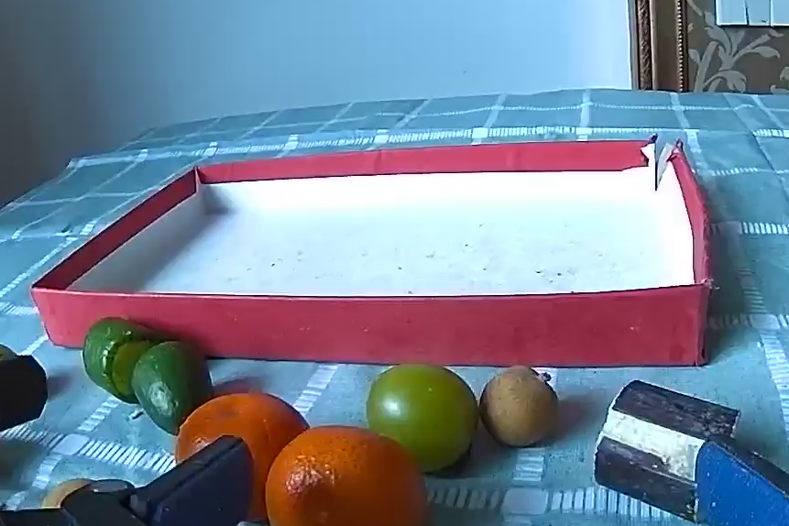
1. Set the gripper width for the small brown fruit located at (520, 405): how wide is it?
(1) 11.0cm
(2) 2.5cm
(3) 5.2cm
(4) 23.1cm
2
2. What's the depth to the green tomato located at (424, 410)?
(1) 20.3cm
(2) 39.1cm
1
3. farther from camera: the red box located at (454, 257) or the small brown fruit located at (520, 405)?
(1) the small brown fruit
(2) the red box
2
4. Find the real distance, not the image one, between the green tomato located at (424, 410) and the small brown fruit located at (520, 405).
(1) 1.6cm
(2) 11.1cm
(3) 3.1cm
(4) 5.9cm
3
